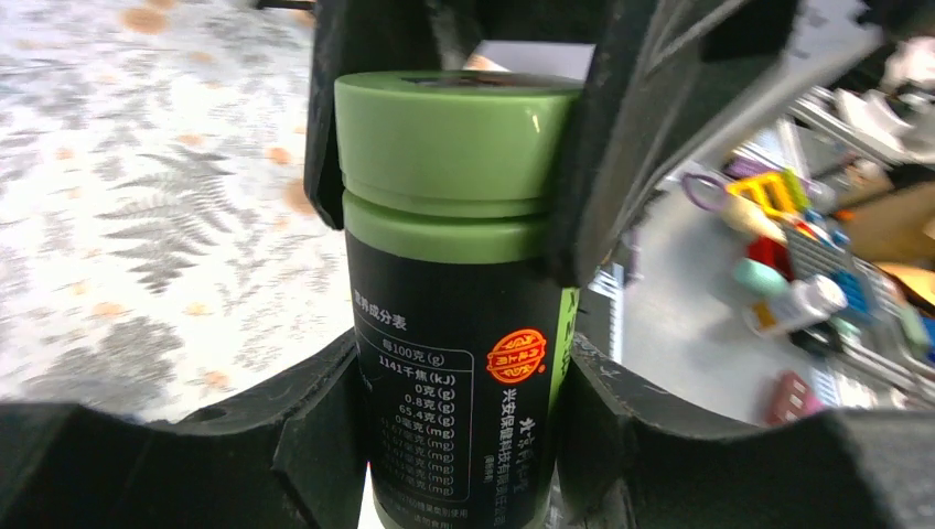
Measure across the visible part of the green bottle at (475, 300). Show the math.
True size ≈ 4.4 cm
Edges: (354, 300), (577, 300)
Size in pixels = 577 - 354 = 223 px
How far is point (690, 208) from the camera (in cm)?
74.4
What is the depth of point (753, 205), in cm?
73.0
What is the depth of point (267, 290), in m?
0.416
